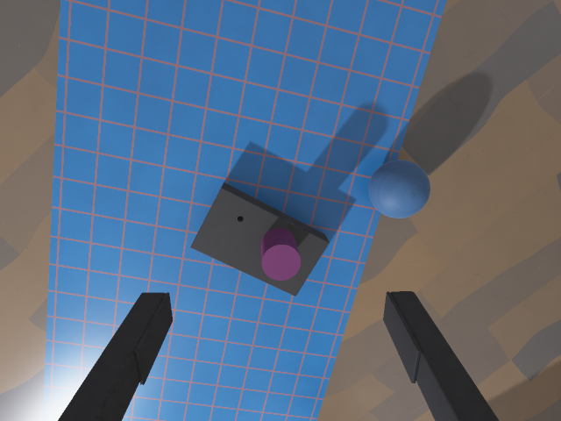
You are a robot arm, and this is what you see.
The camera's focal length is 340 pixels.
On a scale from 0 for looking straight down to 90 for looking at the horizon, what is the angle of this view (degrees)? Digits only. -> 17
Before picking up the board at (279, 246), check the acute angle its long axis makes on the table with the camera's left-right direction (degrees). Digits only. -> 29
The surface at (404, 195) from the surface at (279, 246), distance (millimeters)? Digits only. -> 91
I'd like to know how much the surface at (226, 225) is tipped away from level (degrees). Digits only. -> 0
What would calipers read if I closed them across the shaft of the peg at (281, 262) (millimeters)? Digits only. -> 26
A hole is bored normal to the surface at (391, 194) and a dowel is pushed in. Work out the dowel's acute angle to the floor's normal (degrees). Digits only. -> 35
